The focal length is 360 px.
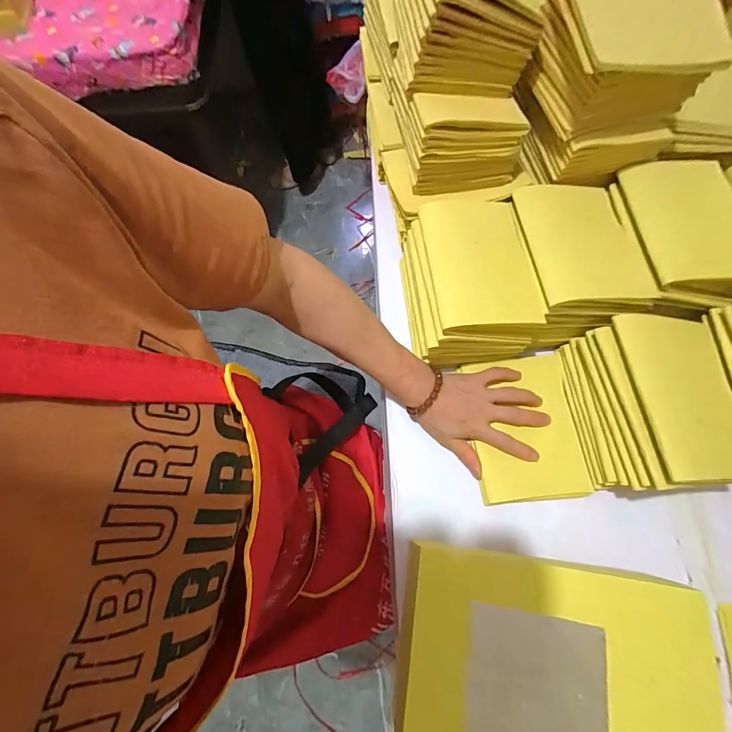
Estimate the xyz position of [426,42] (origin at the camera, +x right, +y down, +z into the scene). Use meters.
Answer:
(0.059, -0.314, 0.351)

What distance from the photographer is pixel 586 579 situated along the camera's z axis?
0.981 feet

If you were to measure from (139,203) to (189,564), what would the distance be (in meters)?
0.183

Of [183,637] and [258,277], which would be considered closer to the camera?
[183,637]

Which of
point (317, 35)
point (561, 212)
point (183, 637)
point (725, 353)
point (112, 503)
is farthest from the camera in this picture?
point (317, 35)

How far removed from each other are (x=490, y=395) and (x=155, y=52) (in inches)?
41.51

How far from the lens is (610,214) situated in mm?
424

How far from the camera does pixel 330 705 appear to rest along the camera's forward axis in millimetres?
1032

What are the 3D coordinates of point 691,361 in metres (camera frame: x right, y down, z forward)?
(0.321, -0.004, 0.358)

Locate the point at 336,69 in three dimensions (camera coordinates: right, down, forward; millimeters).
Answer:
(-83, -852, 1042)

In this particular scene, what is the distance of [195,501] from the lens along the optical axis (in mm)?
173

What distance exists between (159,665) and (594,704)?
12.18 inches

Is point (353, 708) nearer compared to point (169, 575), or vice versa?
point (169, 575)

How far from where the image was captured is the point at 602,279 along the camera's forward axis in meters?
0.458

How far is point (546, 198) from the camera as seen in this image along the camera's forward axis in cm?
43.3

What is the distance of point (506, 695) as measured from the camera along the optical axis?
0.280 metres

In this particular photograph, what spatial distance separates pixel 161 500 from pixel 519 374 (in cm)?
39.2

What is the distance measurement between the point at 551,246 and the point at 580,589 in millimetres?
381

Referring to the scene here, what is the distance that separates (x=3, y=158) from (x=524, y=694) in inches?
17.43

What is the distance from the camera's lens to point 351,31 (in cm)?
138.4

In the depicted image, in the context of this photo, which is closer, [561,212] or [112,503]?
[112,503]

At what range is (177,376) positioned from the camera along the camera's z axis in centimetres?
17.9

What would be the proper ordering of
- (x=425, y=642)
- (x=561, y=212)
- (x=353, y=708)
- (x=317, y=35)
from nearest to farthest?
(x=425, y=642), (x=561, y=212), (x=353, y=708), (x=317, y=35)
